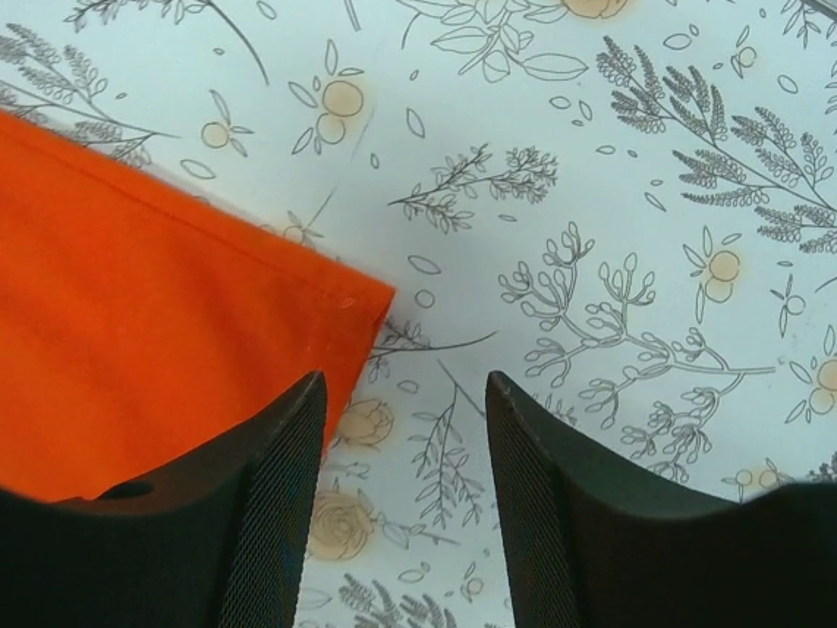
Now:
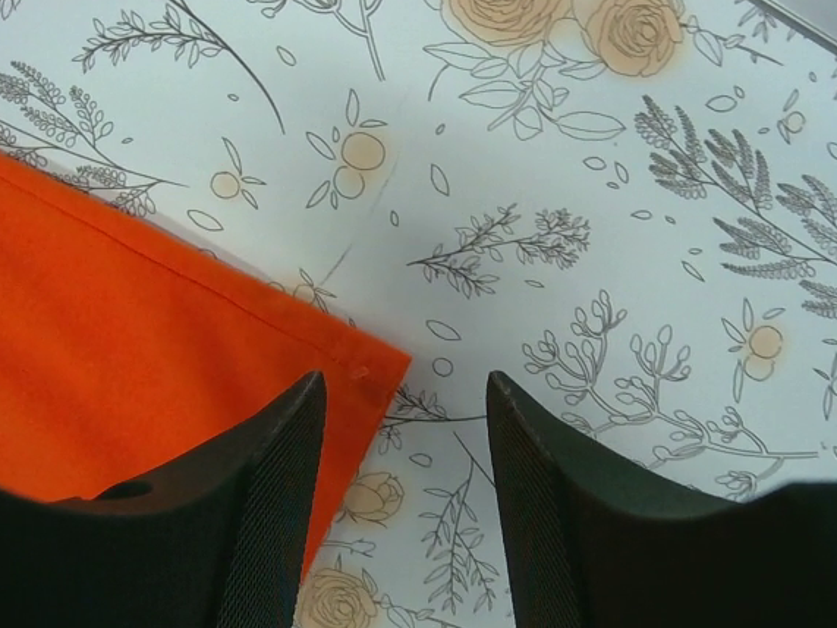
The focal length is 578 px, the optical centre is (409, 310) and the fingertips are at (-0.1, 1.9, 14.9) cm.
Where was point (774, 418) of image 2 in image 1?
[734, 337]
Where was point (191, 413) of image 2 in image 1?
[193, 348]
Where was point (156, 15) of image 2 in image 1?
out of view
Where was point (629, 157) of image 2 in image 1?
[592, 96]
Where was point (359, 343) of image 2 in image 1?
[346, 278]
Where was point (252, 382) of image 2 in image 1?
[249, 317]
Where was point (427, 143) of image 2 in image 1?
[402, 88]
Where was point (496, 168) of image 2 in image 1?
[467, 110]
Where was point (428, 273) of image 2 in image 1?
[408, 211]
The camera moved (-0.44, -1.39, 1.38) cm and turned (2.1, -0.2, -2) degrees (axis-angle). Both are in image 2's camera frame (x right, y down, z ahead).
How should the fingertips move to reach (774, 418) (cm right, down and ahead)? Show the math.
In image 1: (734, 337)
Lens distortion: small
With the camera's turn undone = (734, 337) rotated by (-2.1, 0.2, 2) degrees = (736, 370)
Disparity in y = 370 − 418 = -48 px
Pixels from centre = 370 − 310 = 60 px
Depth = (focal length × move down − pixels from centre × move ahead) ÷ disparity = (578 × (-1.39) − 60 × 1.38) ÷ (-48) = (-803.42 − 82.8) ÷ (-48) = -886.22 ÷ (-48) = 18.5 cm
Right of the camera = (x − centre x) × depth ÷ focal length = (774 − 409) × 18.5 ÷ 578 = 11.7 cm
Down from the camera = (y − centre y) × depth ÷ focal length = (418 − 310) × 18.5 ÷ 578 = 3.5 cm
Offset = (right, down, depth) − fingertips = (11.7, 3.5, 18.5) − (-0.1, 1.9, 14.9) = (11.8, 1.6, 3.6) cm
Would closing now pinch that exact spot? no
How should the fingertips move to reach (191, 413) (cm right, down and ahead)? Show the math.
In image 1: (193, 348)
Lens distortion: small
With the camera's turn undone = (193, 348) rotated by (-2.1, 0.2, 2) degrees = (193, 362)
Disparity in y = 362 − 413 = -51 px
Pixels from centre = 362 − 310 = 52 px
Depth = (focal length × move down − pixels from centre × move ahead) ÷ disparity = (578 × (-1.39) − 52 × 1.38) ÷ (-51) = (-803.42 − 71.76) ÷ (-51) = -875.18 ÷ (-51) = 17.2 cm
Right of the camera = (x − centre x) × depth ÷ focal length = (191 − 409) × 17.2 ÷ 578 = -6.5 cm
Down from the camera = (y − centre y) × depth ÷ focal length = (413 − 310) × 17.2 ÷ 578 = 3.1 cm
Offset = (right, down, depth) − fingertips = (-6.5, 3.1, 17.2) − (-0.1, 1.9, 14.9) = (-6.4, 1.2, 2.3) cm
Would closing now pinch that exact spot? no
